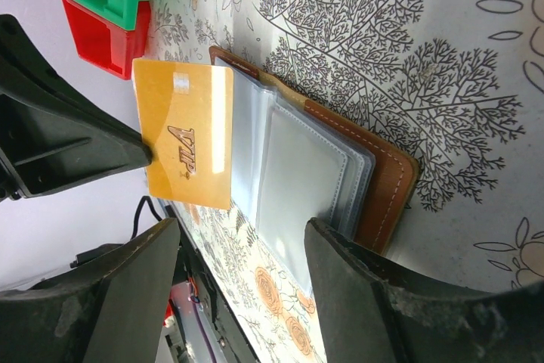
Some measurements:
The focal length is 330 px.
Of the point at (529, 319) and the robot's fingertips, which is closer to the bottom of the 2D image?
The point at (529, 319).

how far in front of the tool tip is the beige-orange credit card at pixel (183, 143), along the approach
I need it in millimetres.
54 millimetres.

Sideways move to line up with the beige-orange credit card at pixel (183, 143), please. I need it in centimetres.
3.2 centimetres left.

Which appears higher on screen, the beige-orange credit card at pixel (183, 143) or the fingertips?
The beige-orange credit card at pixel (183, 143).

